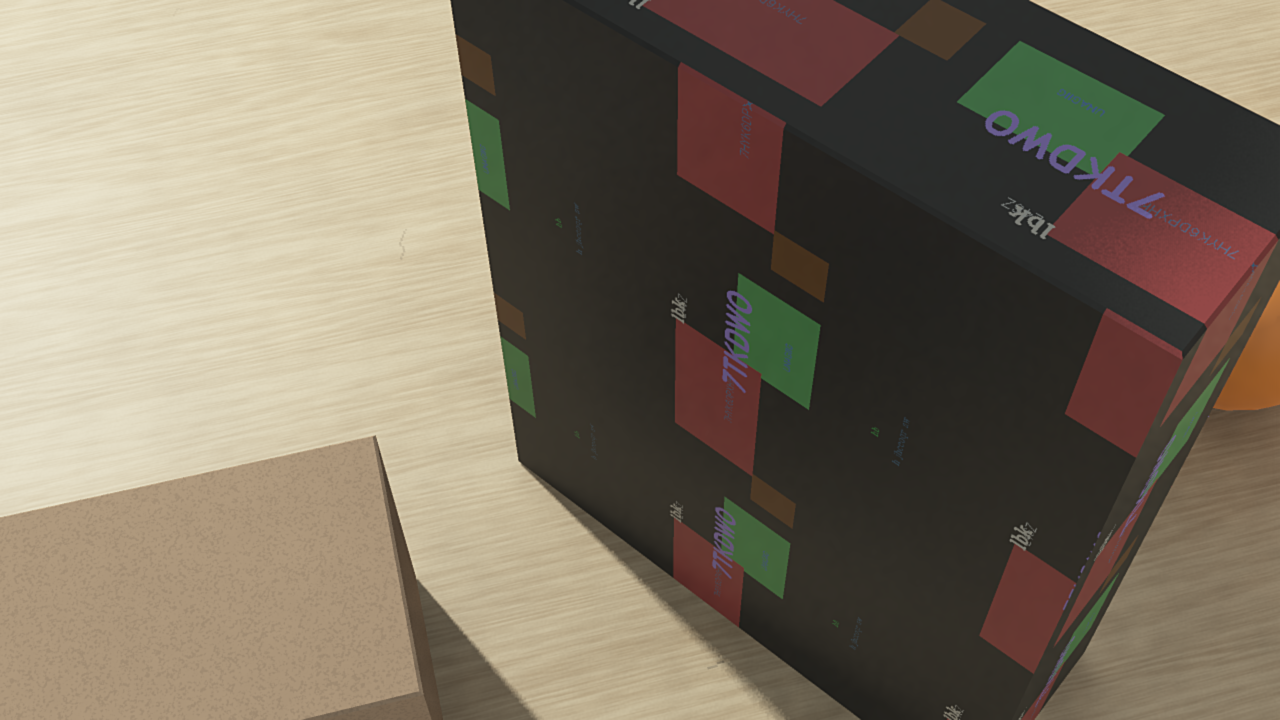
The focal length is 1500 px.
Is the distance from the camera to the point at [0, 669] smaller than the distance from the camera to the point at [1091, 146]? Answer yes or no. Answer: No
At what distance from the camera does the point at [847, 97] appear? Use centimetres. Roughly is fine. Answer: Around 27 cm
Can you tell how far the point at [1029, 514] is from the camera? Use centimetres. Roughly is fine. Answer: Around 30 cm
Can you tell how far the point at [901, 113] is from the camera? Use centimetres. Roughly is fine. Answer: Around 27 cm
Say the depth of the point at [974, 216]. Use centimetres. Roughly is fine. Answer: Around 26 cm
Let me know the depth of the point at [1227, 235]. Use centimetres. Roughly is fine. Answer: Around 25 cm
